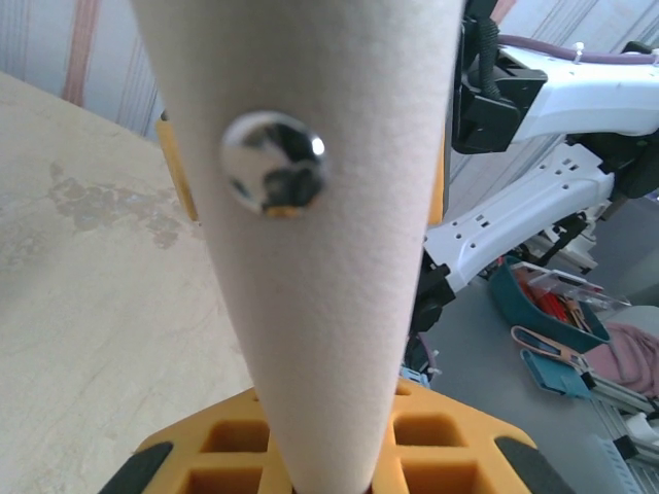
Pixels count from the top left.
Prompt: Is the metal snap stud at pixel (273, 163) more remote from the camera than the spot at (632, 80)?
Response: Nope

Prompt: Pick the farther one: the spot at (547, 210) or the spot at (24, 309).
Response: spot at (547, 210)

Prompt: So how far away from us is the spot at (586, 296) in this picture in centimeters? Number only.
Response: 76.4

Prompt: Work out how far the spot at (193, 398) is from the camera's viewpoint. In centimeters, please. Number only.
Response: 35.7

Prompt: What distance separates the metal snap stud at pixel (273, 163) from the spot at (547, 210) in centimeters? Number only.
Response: 44.5

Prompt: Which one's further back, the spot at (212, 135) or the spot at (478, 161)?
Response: spot at (478, 161)

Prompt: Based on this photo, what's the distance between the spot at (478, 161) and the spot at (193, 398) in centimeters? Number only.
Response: 58.7

